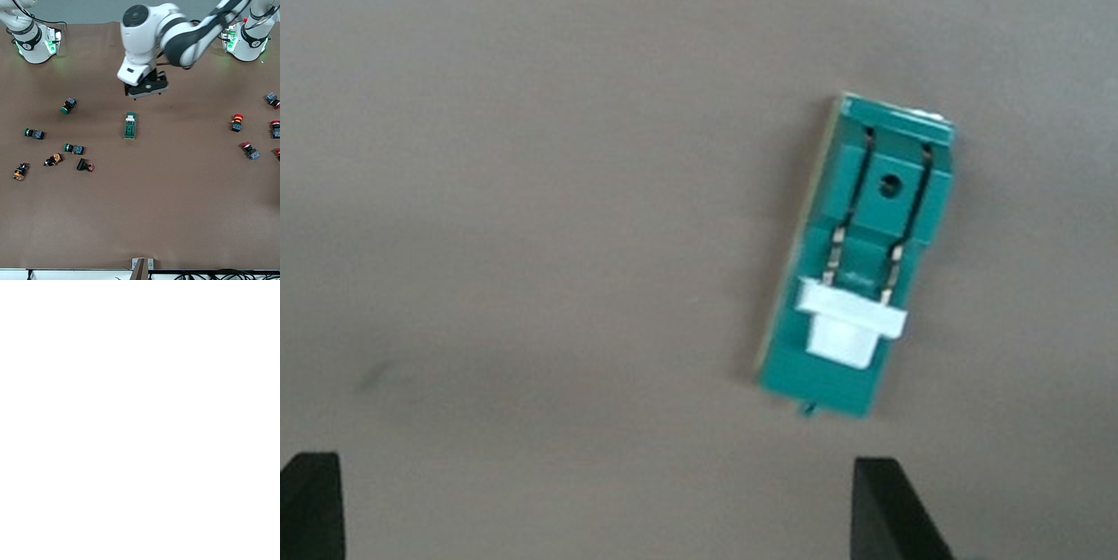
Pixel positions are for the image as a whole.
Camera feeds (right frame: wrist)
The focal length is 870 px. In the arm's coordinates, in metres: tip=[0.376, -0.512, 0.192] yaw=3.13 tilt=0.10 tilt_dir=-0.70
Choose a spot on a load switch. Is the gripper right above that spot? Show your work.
Load switch: pixel (864, 280)
Spot straight below the gripper: (664, 311)
Offset right in the picture ≈ 0.078 m
Offset up in the picture ≈ 0.018 m
Picture right, in the arm's axes = (cos(yaw), sin(yaw)) = (cos(3.13), sin(3.13)) = (-1.000, 0.012)
Picture up, in the arm's axes = (-sin(yaw), cos(yaw)) = (-0.012, -1.000)
Move = offset right * picture right + offset up * picture up = 0.078 * (-1.000, 0.012) + 0.018 * (-0.012, -1.000) = (-0.078, -0.017) m
Target = tip + move = (0.376, -0.512) + (-0.078, -0.017) = (0.298, -0.529) m
Distance to move = sqrt((-0.078)^2 + (-0.017)^2) = 0.080 m
Lined up (within 0.02 m)? 0.080 >= 0.02, so no
